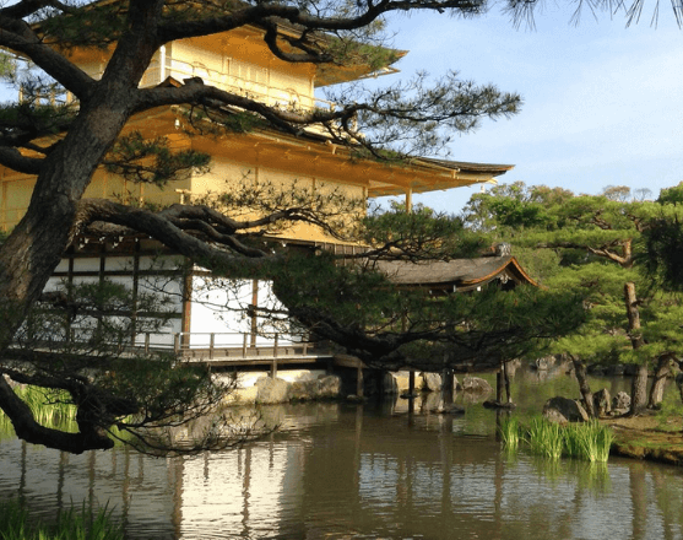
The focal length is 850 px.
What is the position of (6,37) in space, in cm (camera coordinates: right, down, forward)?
(-184, -128, 478)

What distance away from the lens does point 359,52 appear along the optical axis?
5.90m

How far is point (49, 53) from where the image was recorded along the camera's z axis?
481 centimetres

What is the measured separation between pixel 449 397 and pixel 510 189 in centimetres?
1932

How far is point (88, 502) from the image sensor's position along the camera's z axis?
8201 millimetres

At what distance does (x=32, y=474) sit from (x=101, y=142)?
602 cm

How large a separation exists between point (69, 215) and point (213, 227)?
51.0 inches

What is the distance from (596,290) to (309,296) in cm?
999

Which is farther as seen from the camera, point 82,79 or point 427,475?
point 427,475

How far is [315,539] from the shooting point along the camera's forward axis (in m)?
7.39

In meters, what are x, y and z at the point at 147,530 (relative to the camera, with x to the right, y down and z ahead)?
(-1.67, 2.25, 7.44)

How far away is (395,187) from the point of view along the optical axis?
60.5 feet

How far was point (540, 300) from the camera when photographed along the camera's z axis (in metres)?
4.59

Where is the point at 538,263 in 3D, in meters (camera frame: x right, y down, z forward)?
(6.01, -0.20, 25.81)

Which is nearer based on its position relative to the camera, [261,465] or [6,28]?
[6,28]

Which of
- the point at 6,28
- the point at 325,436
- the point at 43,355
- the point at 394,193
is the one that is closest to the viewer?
the point at 43,355

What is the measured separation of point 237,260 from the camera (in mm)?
4322

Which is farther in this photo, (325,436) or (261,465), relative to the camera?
(325,436)

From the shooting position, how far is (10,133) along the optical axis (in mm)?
6029

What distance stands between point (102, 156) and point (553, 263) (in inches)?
900

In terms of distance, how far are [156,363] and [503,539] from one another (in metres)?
4.12

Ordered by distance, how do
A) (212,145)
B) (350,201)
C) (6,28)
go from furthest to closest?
(212,145) > (350,201) > (6,28)

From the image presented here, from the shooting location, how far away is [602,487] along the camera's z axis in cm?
957
